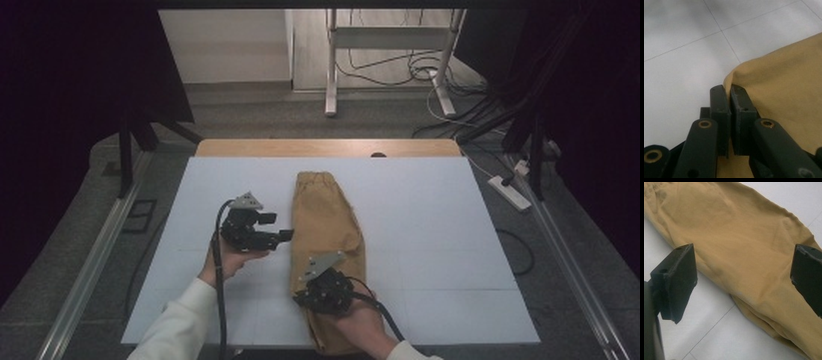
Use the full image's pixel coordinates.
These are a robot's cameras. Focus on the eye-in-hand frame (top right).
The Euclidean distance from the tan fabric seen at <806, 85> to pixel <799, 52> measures 2.7 cm.
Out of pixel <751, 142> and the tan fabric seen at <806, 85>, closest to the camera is pixel <751, 142>.
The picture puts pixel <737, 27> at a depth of 16.9 cm.
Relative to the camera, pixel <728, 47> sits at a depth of 15.9 cm.
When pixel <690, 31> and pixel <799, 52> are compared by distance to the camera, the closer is pixel <799, 52>.
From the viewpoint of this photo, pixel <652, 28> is 17.0 cm away.
